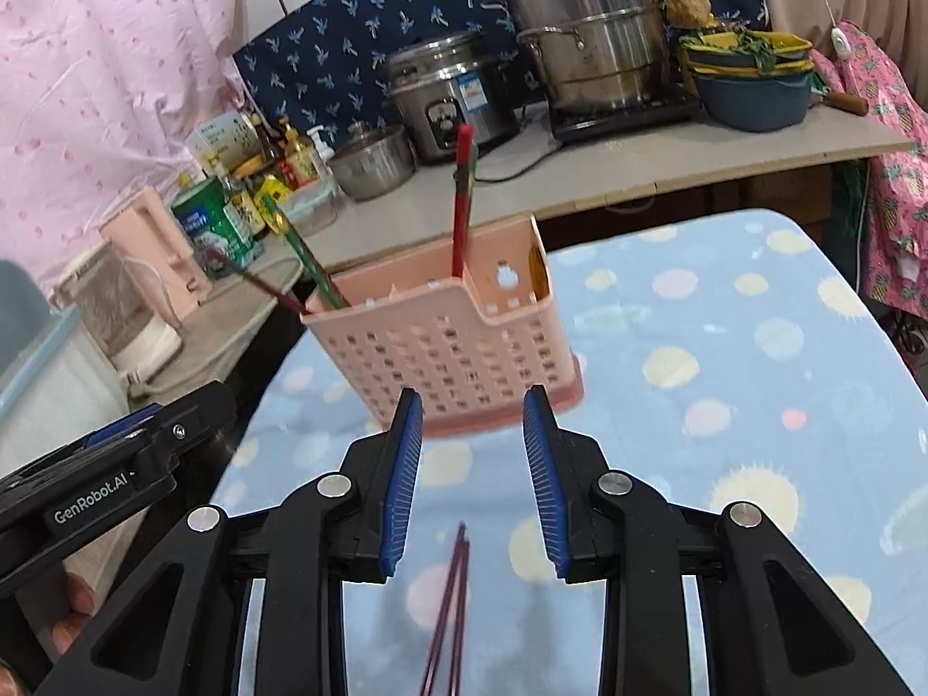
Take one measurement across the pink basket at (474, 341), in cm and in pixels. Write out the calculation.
Real size ≈ 15.6 cm
Edge pixels: (413, 249), (466, 431)
Size in pixels = √((466 - 413)² + (431 - 249)²) = 190 px
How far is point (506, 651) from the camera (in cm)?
19.9
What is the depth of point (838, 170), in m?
0.566
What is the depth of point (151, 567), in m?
0.048
